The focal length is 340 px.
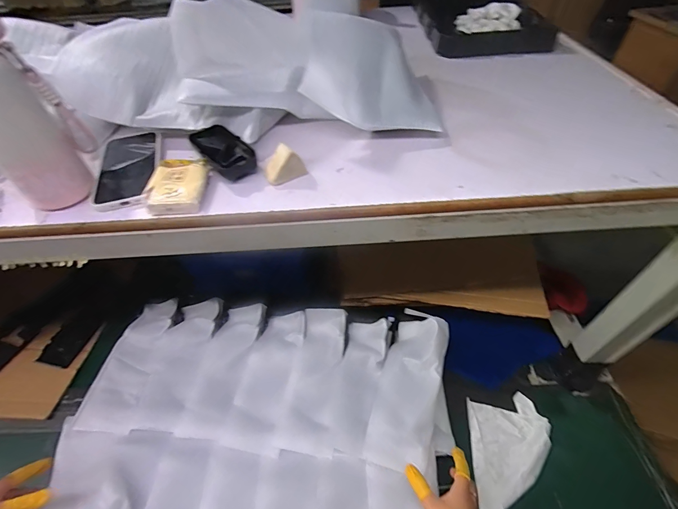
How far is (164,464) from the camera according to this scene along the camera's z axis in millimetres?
506

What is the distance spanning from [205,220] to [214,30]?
0.860ft

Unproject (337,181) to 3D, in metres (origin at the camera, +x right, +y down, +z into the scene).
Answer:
(-0.002, -0.089, 0.411)

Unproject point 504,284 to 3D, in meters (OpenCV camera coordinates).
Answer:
(0.331, 0.060, 0.677)

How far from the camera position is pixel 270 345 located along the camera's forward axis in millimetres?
633

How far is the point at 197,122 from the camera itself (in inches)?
18.23

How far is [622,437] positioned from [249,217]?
76.8 centimetres

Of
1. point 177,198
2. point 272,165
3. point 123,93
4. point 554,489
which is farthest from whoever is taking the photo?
point 554,489

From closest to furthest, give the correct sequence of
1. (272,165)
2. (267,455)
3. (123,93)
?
(272,165)
(123,93)
(267,455)

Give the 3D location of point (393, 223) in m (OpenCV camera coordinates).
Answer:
(0.063, -0.035, 0.387)

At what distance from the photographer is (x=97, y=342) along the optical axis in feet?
2.64

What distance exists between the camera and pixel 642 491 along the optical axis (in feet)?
1.87

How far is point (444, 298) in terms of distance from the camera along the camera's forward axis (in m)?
0.68

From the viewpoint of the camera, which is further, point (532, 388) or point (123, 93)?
point (532, 388)

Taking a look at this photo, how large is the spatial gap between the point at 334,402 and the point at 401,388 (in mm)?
115

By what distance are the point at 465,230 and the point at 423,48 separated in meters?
0.46

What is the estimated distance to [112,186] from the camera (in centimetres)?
41.6

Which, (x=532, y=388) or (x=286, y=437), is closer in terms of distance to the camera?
(x=286, y=437)

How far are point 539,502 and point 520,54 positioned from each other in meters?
0.80

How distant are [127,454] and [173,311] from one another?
9.87 inches

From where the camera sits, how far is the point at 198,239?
398mm

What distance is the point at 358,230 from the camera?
1.286 feet
